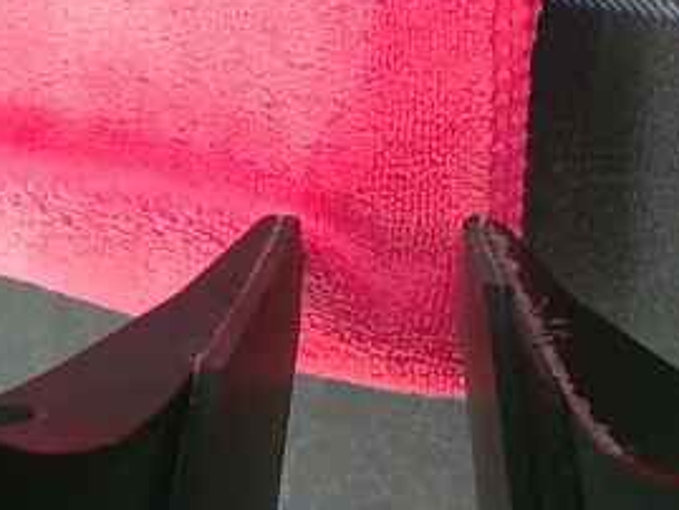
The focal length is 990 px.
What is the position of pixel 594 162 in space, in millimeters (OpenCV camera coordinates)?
(41, -15, 157)

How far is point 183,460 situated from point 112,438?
0.01 metres

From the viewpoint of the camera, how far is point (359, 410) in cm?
18.6

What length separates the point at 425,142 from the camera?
0.494 feet

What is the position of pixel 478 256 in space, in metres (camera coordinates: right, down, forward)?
(0.019, 0.000, 0.132)

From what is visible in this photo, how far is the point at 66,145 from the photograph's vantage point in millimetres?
177

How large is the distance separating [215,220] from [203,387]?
8.2 centimetres

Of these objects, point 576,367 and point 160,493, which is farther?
point 576,367

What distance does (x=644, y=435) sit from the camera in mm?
74

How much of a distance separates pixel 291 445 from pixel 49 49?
0.09 meters

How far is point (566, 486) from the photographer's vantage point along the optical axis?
0.07 metres

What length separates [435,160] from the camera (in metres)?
0.15

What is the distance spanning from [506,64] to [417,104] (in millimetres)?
15

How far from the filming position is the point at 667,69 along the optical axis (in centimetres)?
14.9

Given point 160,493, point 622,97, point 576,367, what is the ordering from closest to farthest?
point 160,493
point 576,367
point 622,97

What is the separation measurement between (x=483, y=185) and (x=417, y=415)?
0.05 m

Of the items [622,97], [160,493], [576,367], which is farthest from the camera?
[622,97]

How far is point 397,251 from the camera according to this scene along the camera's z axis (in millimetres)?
158

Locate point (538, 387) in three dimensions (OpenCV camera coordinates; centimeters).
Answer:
(1.8, 1.2, 8.9)

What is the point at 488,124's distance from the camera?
0.15m

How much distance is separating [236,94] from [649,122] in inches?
2.63
